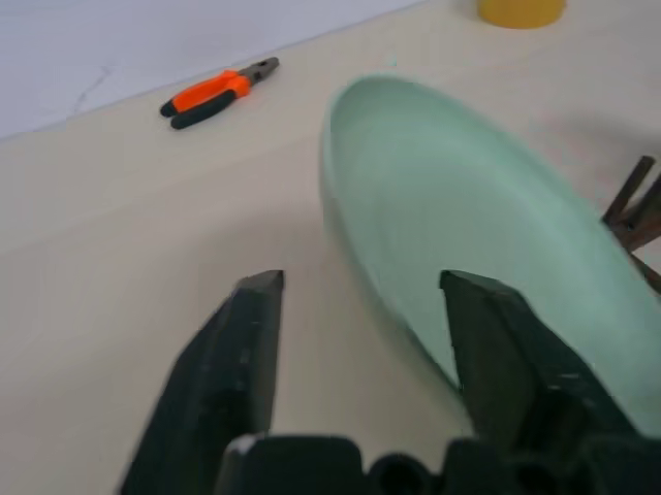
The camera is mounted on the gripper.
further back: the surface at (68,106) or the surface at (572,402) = surface at (68,106)
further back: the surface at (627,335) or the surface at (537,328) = surface at (627,335)
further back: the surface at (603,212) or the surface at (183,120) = surface at (183,120)
